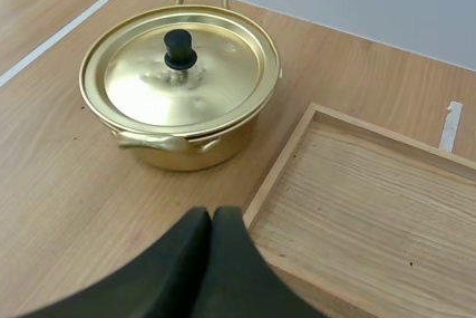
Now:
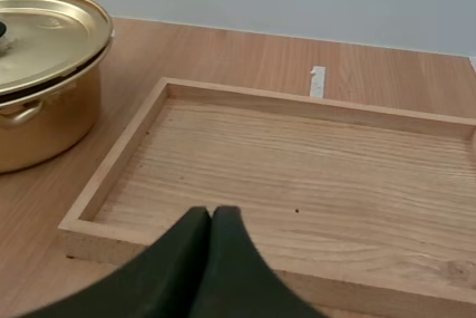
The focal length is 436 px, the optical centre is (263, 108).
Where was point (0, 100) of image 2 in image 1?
[195, 137]
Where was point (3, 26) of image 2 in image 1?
[195, 55]
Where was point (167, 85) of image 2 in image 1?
[316, 112]
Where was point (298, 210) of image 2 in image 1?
[412, 263]
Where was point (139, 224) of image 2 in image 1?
[283, 246]
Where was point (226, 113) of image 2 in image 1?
[363, 147]
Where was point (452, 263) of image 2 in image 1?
out of view
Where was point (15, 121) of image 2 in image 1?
[202, 150]
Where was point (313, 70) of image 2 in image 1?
[450, 106]
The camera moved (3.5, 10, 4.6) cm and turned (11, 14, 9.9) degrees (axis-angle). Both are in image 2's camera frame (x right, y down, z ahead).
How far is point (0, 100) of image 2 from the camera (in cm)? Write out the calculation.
Same point in image 1: (195, 137)
Lens distortion: small
Without the rotation = (195, 137) rotated by (-11, -14, -9.9) degrees = (89, 251)
Disparity in y = 251 - 100 = 151 px
Pixels from centre = 251 - 108 = 143 px
Depth = (focal length * move down - pixels from centre * move ahead) / disparity = (436 * 10 - 143 * 4.6) / 151 = (4360 - 657.8) / 151 = 3702.2 / 151 = 24.5 cm
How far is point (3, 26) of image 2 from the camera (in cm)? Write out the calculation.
Same point in image 1: (195, 55)
Lens distortion: small
Without the rotation = (195, 55) rotated by (-11, -14, -9.9) degrees = (78, 161)
Disparity in y = 161 - 26 = 135 px
Pixels from centre = 161 - 108 = 53 px
Depth = (focal length * move down - pixels from centre * move ahead) / disparity = (436 * 10 - 53 * 4.6) / 135 = (4360 - 243.8) / 135 = 4116.2 / 135 = 30.5 cm
